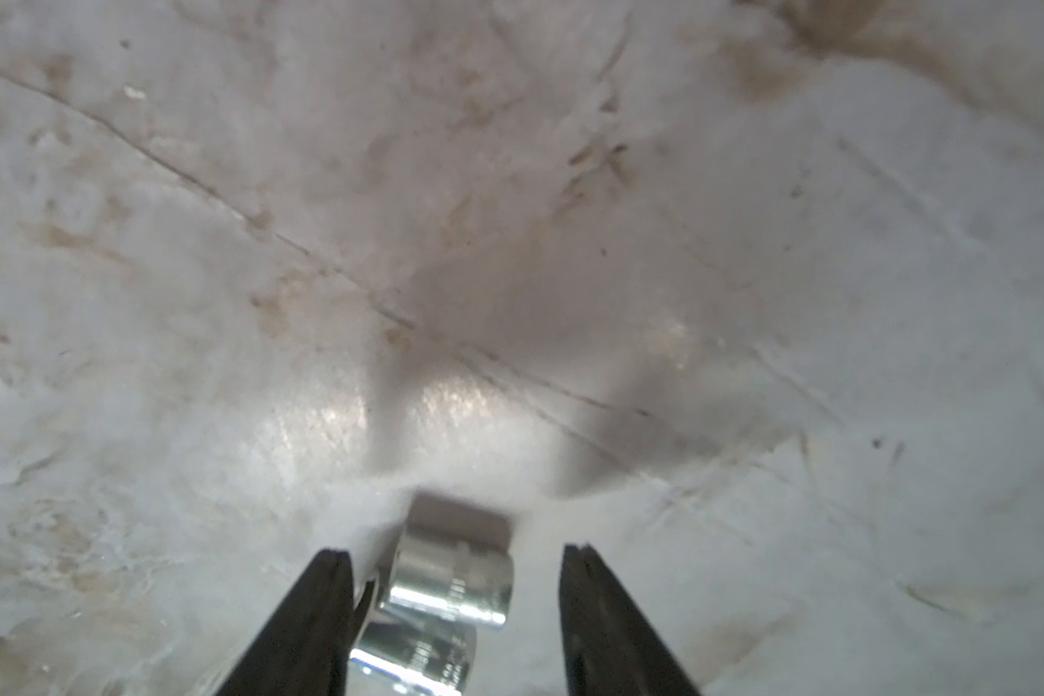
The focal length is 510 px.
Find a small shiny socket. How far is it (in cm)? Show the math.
Pixel: (451, 579)
Opposite edges: (391, 563), (510, 594)
Span in the image = √((510 - 391)² + (594 - 563)²) = 123 px
Physical span ≈ 2.5 cm
Distance from the camera = focal length × physical span / span in the image = 510 × 2.5 / 123 = 10.4 cm
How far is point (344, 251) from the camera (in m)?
0.089
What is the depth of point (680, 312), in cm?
8.9
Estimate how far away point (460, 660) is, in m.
0.108
